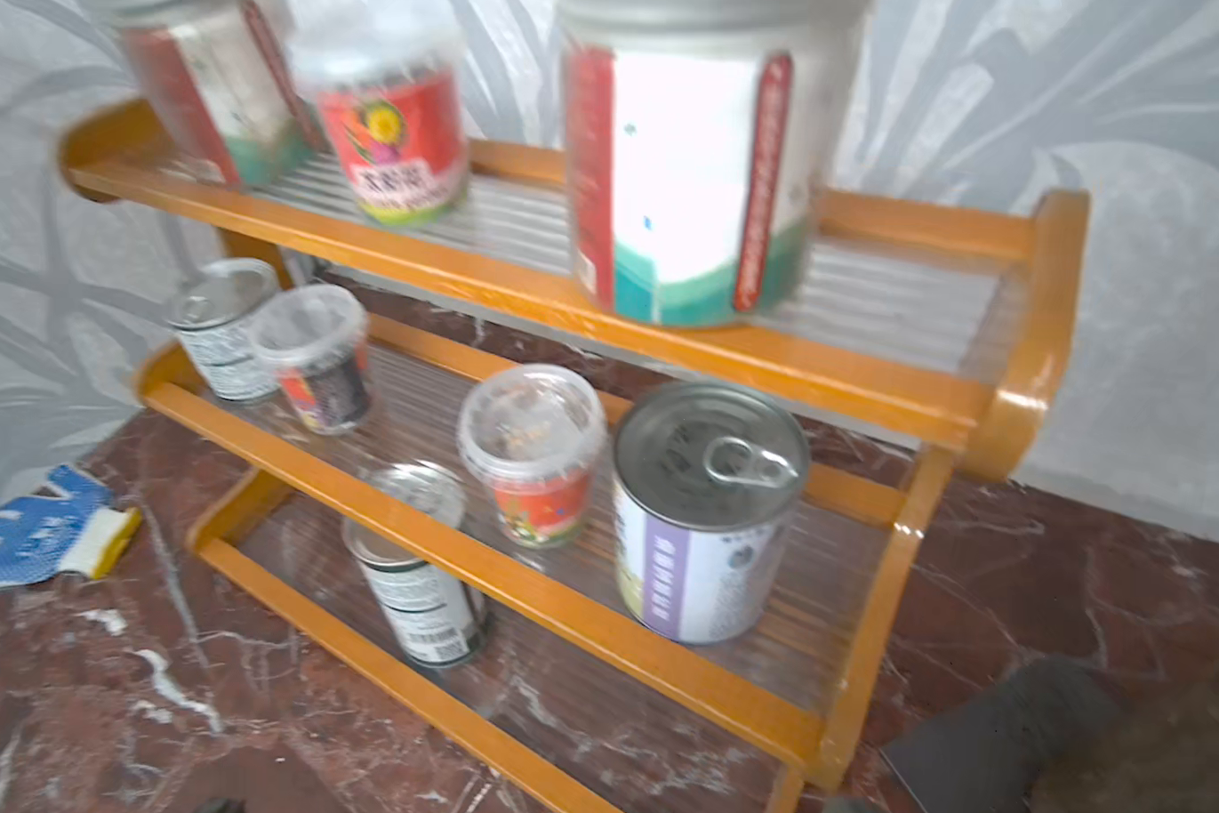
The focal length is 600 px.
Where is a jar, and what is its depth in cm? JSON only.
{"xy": [377, 62], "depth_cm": 21.8}
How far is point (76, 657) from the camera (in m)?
0.498
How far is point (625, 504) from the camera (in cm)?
23.6
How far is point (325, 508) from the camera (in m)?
0.564
